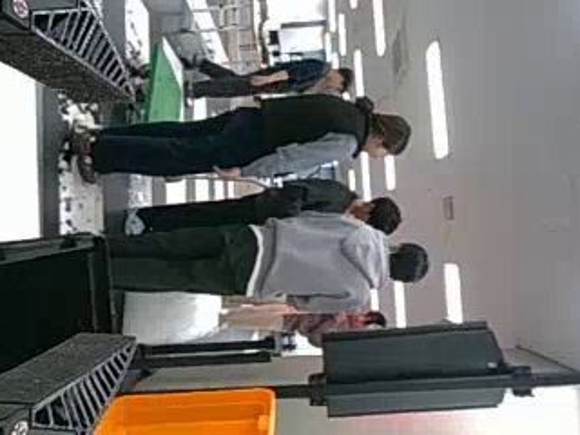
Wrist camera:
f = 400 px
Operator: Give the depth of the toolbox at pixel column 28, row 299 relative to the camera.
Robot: 0.42m
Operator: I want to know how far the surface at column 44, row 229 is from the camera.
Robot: 1.67m
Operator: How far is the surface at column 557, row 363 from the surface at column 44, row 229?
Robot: 3.07m
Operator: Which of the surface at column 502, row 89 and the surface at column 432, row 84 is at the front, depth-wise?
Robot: the surface at column 502, row 89
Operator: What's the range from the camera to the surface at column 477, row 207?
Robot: 3.59m
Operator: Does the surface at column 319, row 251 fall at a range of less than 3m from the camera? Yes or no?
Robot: yes
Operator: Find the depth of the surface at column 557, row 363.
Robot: 2.58m
